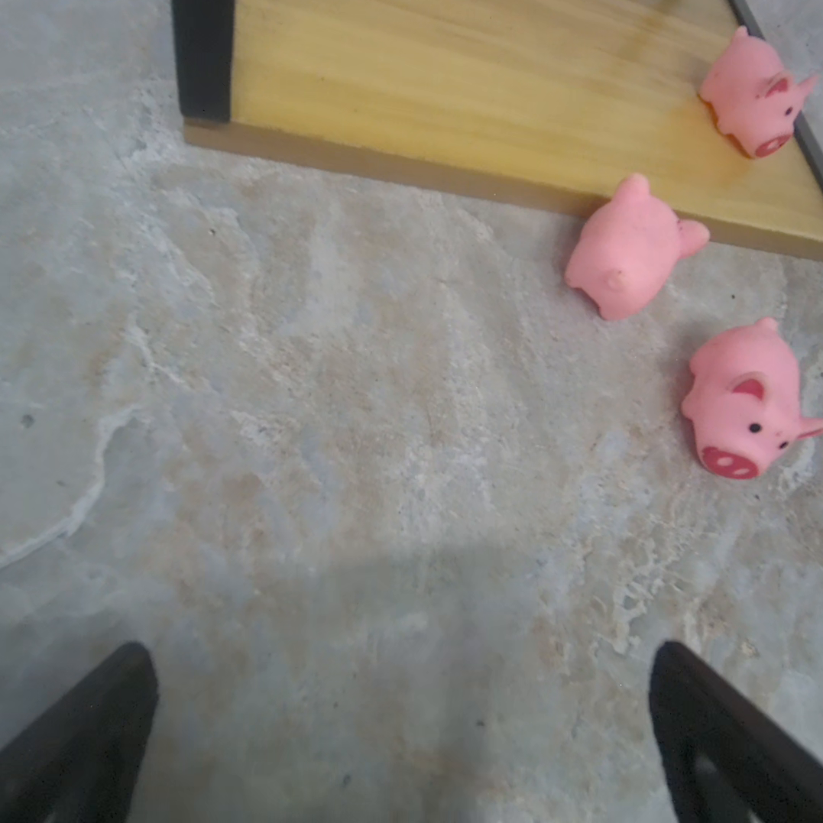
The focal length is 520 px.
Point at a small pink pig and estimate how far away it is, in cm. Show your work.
Pixel: (743, 404)
Opposite edges: (693, 429), (799, 370)
Span in the image = sqrt((799 - 693)^2 + (429 - 370)^2) = 121 px
Actual span ≈ 3.7 cm
Depth = focal length * actual span / span in the image = 520 * 3.7 / 121 = 15.9 cm
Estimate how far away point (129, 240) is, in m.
0.13
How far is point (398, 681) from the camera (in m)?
0.12
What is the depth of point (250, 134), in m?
0.15
